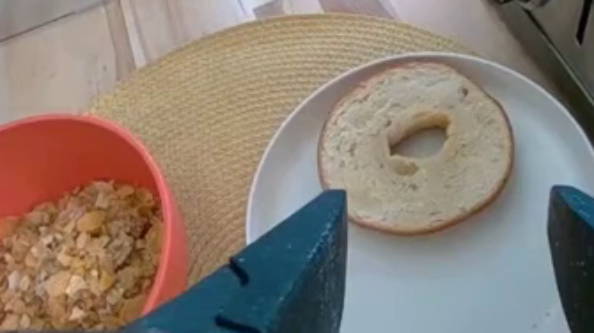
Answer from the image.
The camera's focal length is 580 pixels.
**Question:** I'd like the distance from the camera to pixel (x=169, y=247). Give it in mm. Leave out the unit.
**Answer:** 270

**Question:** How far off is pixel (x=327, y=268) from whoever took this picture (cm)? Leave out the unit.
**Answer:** 8.7

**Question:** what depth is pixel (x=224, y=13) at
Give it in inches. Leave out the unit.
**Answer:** 16.5

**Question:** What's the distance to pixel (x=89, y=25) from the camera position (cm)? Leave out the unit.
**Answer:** 44.7

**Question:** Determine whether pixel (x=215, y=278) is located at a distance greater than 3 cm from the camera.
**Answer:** yes

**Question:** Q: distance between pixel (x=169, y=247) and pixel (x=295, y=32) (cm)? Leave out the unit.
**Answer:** 18.3

